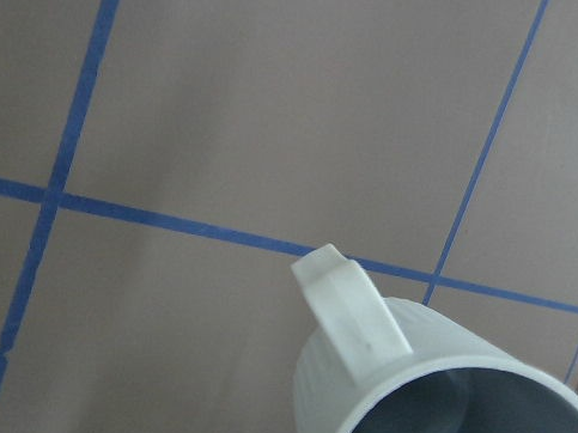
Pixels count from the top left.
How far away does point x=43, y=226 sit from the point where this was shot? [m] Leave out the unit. 0.337
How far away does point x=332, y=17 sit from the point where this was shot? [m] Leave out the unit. 0.411
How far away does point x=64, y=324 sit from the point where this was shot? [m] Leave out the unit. 0.363
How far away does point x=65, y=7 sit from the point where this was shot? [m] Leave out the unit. 0.306
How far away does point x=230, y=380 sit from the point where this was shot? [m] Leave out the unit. 0.462
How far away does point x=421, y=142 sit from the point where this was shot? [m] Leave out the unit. 0.509
